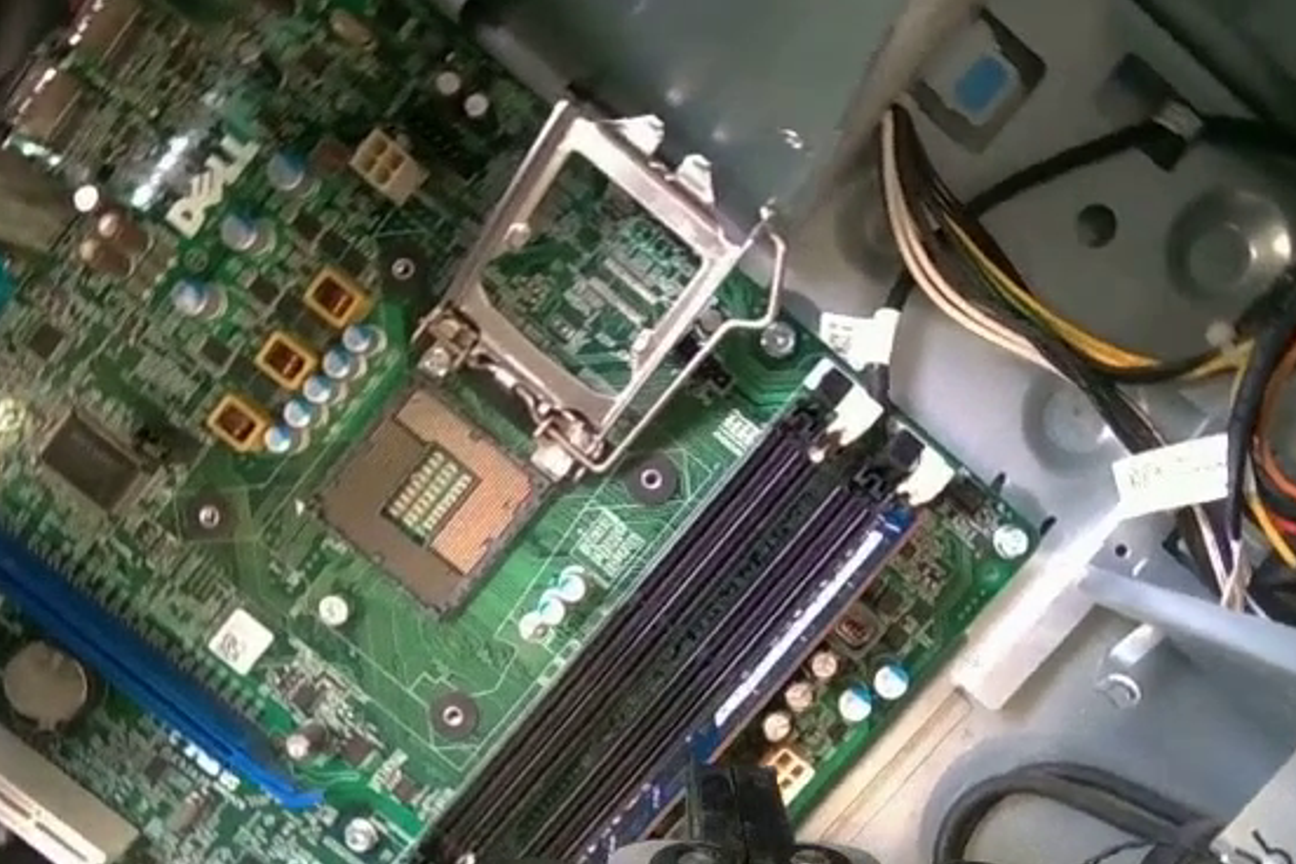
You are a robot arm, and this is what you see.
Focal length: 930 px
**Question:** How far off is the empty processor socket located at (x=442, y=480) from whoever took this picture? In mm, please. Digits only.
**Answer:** 218

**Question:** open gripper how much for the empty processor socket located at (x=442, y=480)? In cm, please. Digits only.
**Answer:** 4.0

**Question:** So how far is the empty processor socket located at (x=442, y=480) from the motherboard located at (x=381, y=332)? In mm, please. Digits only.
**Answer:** 37

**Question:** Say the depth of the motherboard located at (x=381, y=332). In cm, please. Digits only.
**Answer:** 21.4

